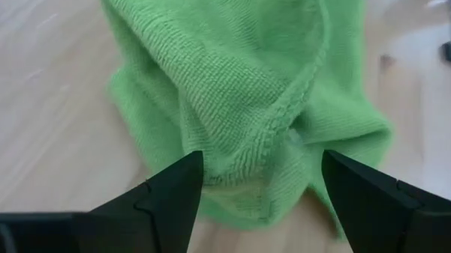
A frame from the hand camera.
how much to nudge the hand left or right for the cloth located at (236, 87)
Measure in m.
0.013m to the left
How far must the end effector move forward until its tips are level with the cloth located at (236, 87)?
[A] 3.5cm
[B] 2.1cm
[B] 2.1cm
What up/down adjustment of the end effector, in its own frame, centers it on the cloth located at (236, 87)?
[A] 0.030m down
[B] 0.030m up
[B] 0.030m up
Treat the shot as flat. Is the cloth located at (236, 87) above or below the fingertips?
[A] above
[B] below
[A] above
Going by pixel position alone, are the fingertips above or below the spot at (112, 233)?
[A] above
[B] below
[A] above
